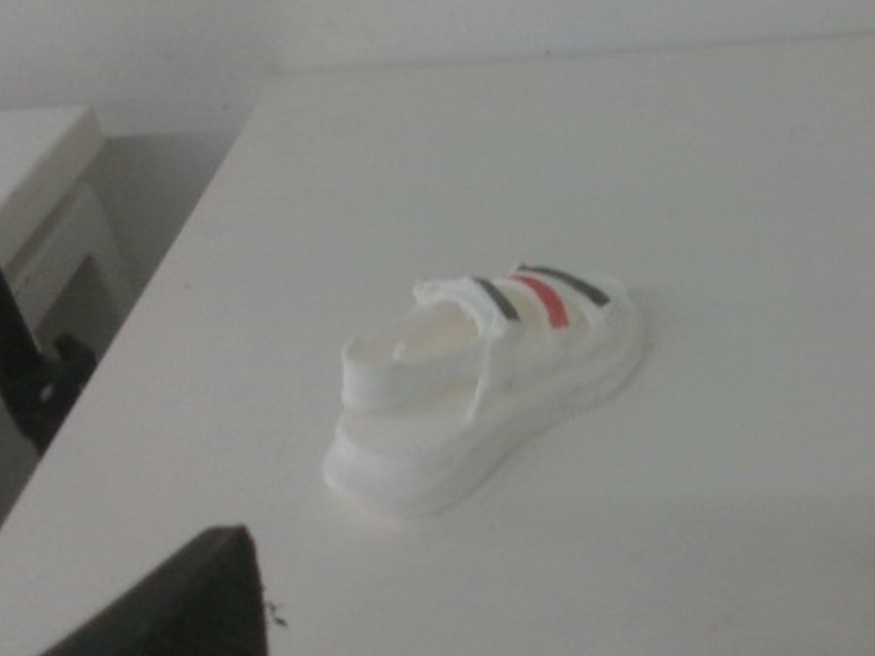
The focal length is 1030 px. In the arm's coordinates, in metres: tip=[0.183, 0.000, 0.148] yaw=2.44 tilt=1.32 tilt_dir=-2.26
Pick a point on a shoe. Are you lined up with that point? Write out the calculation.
Shoe: pixel (486, 390)
Going straight down, the gripper lands: below the image
Error right in the image ≈ -0.031 m
Error up in the image ≈ 0.174 m
Image right, in the arm's axes = (cos(yaw), sin(yaw)) = (cos(2.44), sin(2.44)) = (-0.764, 0.645)
Image up, in the arm's axes = (-sin(yaw), cos(yaw)) = (-0.645, -0.764)
Move = error right × image right + error up × image up = -0.031 × (-0.764, 0.645) + 0.174 × (-0.645, -0.764) = (-0.089, -0.153) m
Target = tip + move = (0.183, 0.000) + (-0.089, -0.153) = (0.094, -0.153) m
Length of the move = √((-0.089)² + (-0.153)²) = 0.177 m
Lined up (within 0.02 m)? 0.177 ≥ 0.02, so no
